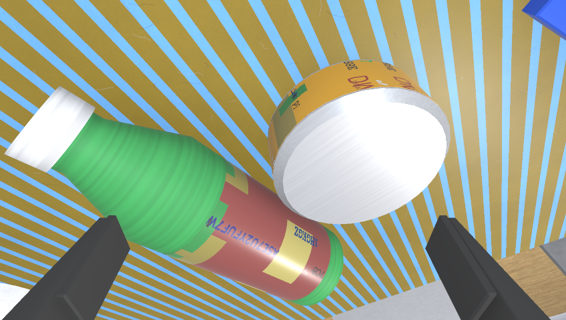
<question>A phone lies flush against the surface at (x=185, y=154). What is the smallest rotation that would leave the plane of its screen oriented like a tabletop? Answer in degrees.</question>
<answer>83°</answer>
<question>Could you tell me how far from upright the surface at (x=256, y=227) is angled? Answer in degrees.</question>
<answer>38°</answer>
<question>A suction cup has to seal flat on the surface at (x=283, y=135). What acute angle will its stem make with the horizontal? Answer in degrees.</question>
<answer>0°</answer>
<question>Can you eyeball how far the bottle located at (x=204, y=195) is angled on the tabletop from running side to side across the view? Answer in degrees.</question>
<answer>50°</answer>
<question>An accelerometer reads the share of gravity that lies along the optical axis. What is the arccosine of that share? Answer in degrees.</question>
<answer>42°</answer>
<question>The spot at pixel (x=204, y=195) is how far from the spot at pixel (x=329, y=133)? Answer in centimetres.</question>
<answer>5.8 cm</answer>
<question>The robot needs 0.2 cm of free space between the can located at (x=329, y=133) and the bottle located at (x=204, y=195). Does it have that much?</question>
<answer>yes</answer>
